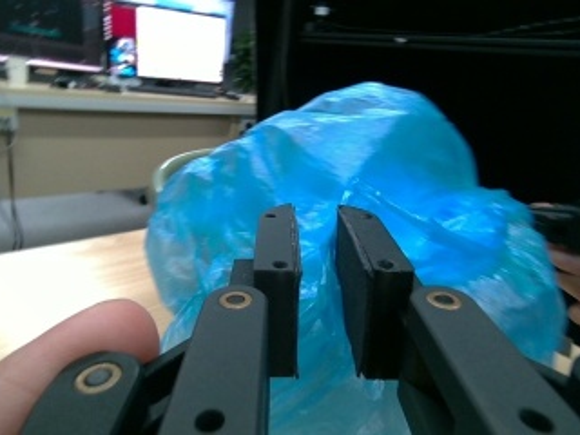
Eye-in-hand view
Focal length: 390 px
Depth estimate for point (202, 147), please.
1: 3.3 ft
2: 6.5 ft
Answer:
2
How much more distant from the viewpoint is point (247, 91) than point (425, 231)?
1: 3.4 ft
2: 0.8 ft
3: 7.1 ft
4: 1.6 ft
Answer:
3
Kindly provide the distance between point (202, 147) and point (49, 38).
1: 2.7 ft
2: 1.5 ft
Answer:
1
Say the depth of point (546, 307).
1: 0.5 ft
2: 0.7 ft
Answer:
1
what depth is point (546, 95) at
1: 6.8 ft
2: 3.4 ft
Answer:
2
